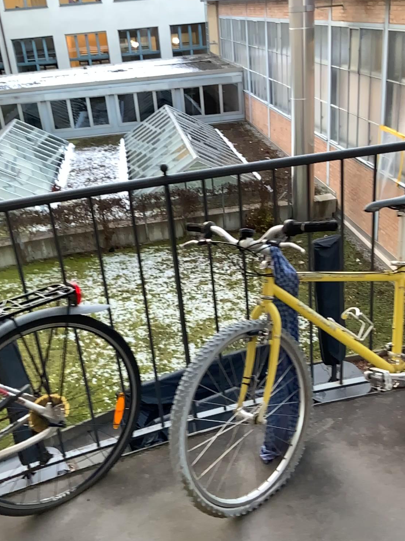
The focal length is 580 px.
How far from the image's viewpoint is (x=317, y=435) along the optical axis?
2183 millimetres

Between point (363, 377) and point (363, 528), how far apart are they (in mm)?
744

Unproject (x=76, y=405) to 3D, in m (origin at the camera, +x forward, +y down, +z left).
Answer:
(2.01, 0.47, 0.43)

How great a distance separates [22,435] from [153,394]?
0.51 m

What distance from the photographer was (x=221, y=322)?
1.98 metres

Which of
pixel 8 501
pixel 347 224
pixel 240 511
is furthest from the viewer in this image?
pixel 347 224

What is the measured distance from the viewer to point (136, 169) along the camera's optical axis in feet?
6.45

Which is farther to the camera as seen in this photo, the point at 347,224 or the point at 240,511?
the point at 347,224

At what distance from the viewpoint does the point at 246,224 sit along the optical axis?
1888 mm

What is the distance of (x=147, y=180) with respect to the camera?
191 cm

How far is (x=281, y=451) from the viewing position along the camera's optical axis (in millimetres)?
2122

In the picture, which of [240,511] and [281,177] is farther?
[281,177]

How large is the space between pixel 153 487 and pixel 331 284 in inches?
38.5

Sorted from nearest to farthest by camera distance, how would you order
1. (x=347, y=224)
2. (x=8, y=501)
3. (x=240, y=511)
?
1. (x=240, y=511)
2. (x=8, y=501)
3. (x=347, y=224)

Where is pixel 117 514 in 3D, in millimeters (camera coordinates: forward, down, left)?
(1914, 807, 280)

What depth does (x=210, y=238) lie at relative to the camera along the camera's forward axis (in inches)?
76.8

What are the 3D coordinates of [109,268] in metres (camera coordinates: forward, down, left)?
(1.97, -0.01, 0.31)

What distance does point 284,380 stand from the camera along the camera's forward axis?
2.14 m

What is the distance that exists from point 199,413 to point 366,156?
3.70ft

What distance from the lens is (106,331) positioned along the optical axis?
197 cm

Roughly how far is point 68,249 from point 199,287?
18.7 inches

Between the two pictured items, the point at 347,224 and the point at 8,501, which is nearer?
the point at 8,501

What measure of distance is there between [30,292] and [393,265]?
1.30 m
